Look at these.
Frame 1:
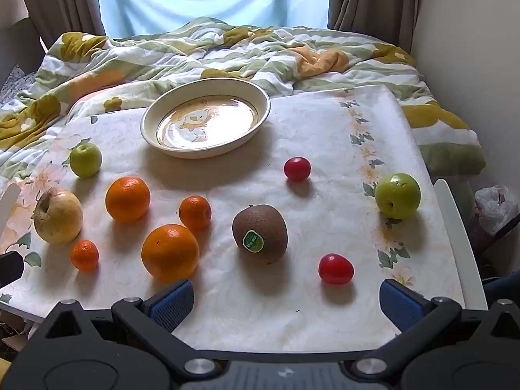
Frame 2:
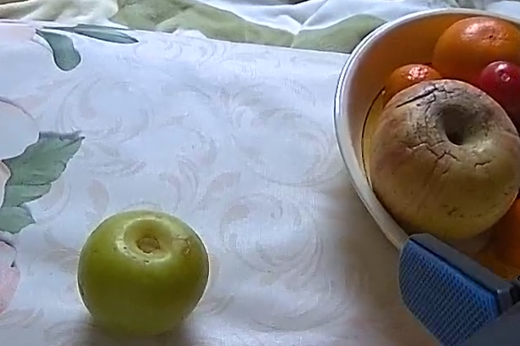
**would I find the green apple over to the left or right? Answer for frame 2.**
left

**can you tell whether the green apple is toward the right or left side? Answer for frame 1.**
right

